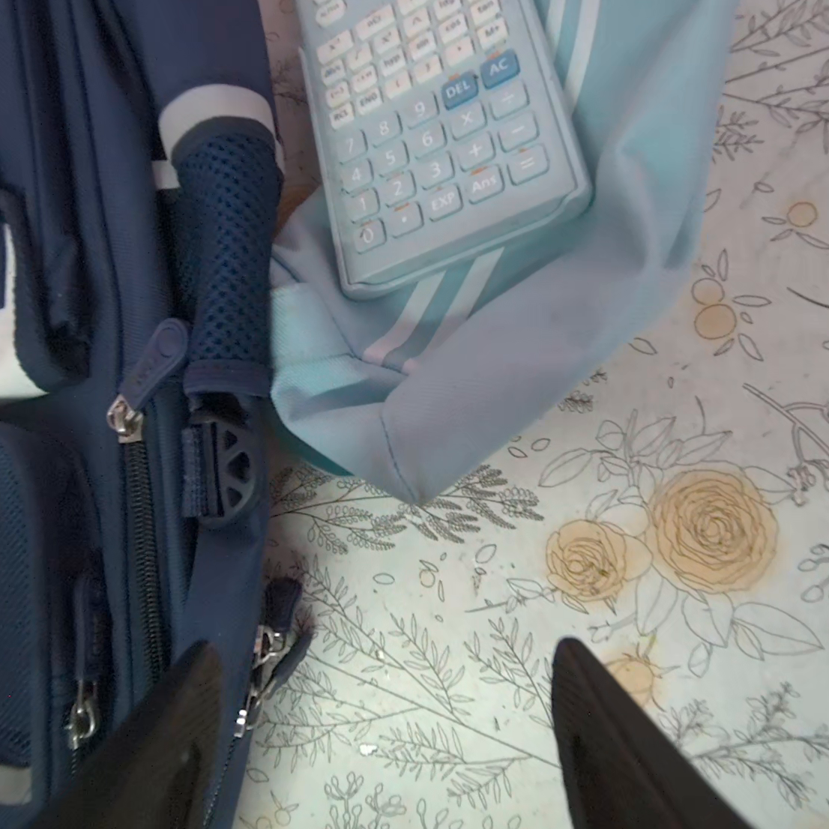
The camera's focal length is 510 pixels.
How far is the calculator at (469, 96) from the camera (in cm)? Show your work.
True span ≈ 8.2 cm
Edge pixels: (313, 124), (557, 81)
Span in the image = √((557 - 313)² + (124 - 81)²) = 248 px
Distance = focal length · true span / span in the image = 510 · 8.2 / 248 = 16.9 cm
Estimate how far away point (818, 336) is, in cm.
16.5
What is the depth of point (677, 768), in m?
0.064
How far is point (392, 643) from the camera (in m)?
0.189
